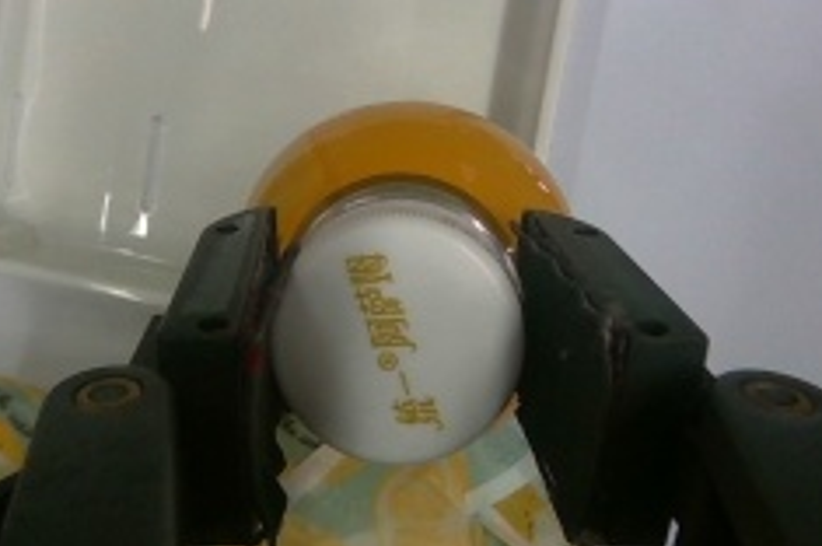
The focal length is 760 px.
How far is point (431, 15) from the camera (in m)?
0.27
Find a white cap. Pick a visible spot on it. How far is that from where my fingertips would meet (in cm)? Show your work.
Where the fingertips would meet: pixel (393, 299), depth ≈ 11.4 cm
White cap: pixel (397, 327), depth ≈ 9.4 cm
Ahead = object depth - fingertip depth = 9.4 - 11.4 = -2.0 cm
Right of the fingertips ≈ -0.1 cm
Down from the fingertips ≈ 0.2 cm
Distance = sqrt(ahead^2 + right^2 + down^2) = sqrt((-2.0)^2 + (-0.1)^2 + 0.2^2) = 2.0 cm
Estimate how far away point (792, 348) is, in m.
0.27
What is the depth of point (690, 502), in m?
0.07
